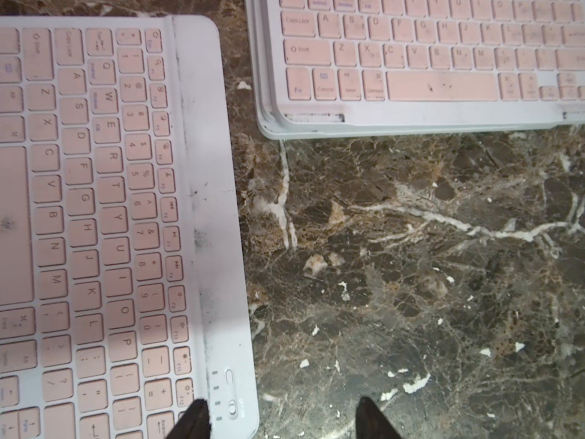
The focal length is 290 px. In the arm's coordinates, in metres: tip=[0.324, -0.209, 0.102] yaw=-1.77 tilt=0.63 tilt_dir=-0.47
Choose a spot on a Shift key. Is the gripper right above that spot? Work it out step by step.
Shift key: pixel (302, 50)
Where the gripper would land: (256, 359)
Offset right in the image ≈ 0.027 m
Offset up in the image ≈ 0.183 m
Image right, in the arm's axes = (cos(yaw), sin(yaw)) = (cos(-1.77), sin(-1.77)) = (-0.198, -0.980)
Image up, in the arm's axes = (-sin(yaw), cos(yaw)) = (0.980, -0.198)
Move = offset right · image right + offset up · image up = 0.027 · (-0.198, -0.980) + 0.183 · (0.980, -0.198) = (0.174, -0.063) m
Target = tip + move = (0.324, -0.209) + (0.174, -0.063) = (0.498, -0.272) m
Length of the move = √(0.174² + (-0.063)²) = 0.185 m
Lined up (within 0.02 m)? 0.185 ≥ 0.02, so no
